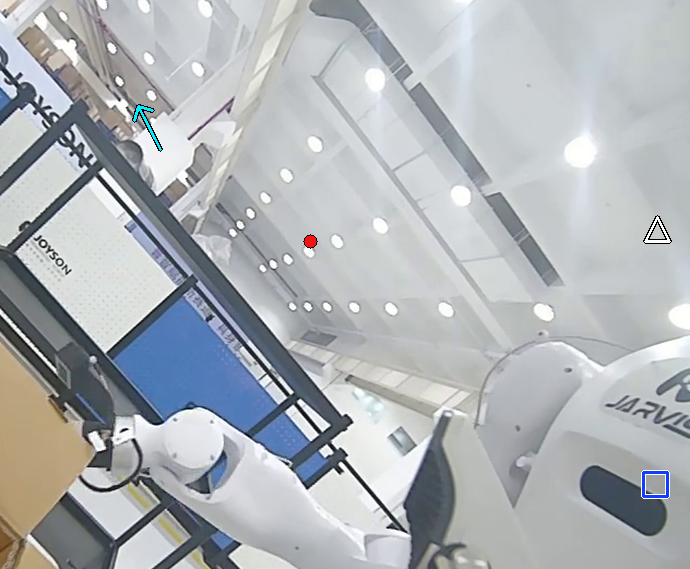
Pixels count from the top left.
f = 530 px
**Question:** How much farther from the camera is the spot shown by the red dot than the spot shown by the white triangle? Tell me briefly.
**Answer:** 1.77 meters.

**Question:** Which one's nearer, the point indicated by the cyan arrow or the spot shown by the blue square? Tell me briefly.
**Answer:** Looks like the spot shown by the blue square.

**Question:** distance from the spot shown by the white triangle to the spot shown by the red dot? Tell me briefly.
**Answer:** About 3.57 meters apart.

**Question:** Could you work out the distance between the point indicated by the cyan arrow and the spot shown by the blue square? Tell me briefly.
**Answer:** 7.09 meters or so.

